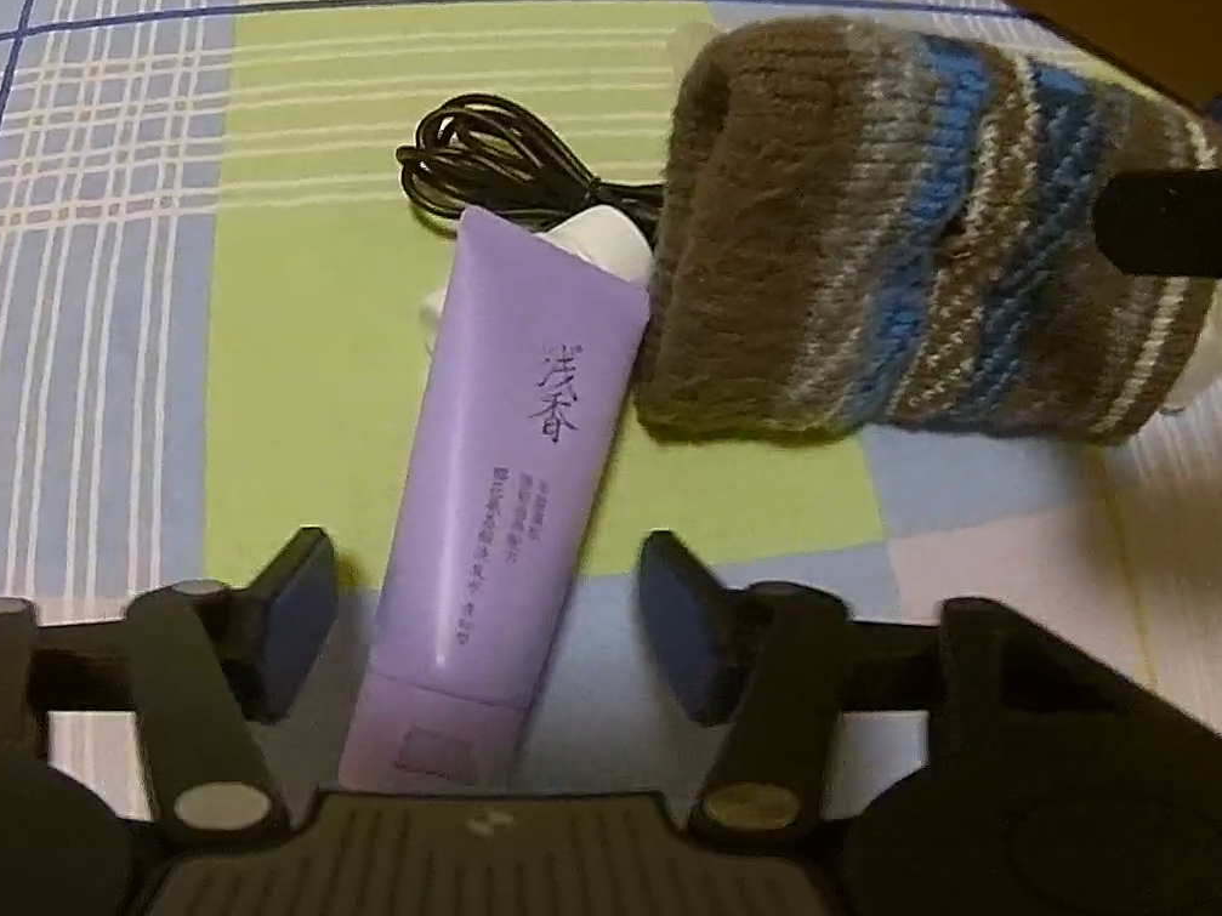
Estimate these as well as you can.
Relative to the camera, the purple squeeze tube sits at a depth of 0.167 m.
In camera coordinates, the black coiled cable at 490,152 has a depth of 0.213 m.
